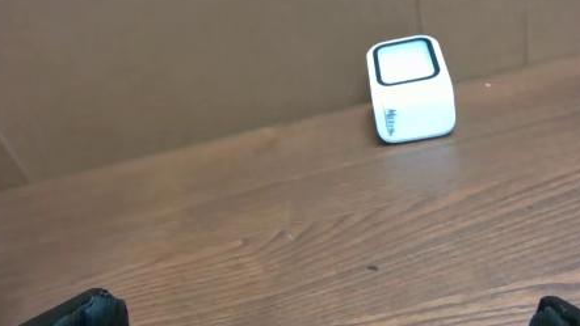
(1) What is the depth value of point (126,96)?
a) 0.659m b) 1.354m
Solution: a
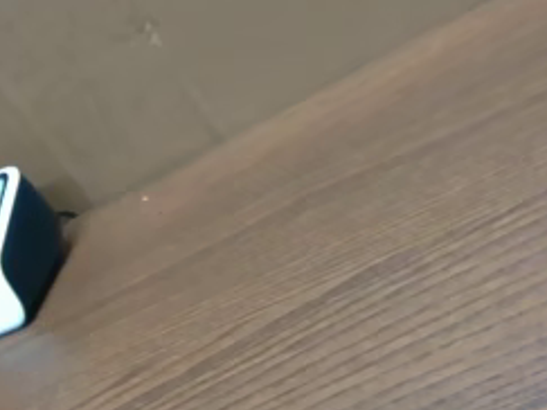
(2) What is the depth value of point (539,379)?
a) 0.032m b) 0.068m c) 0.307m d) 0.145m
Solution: c
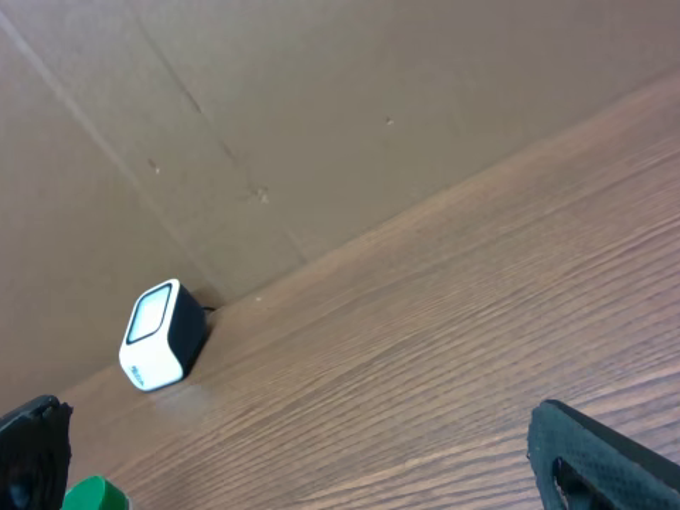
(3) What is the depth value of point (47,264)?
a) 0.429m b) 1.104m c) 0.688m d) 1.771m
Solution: c
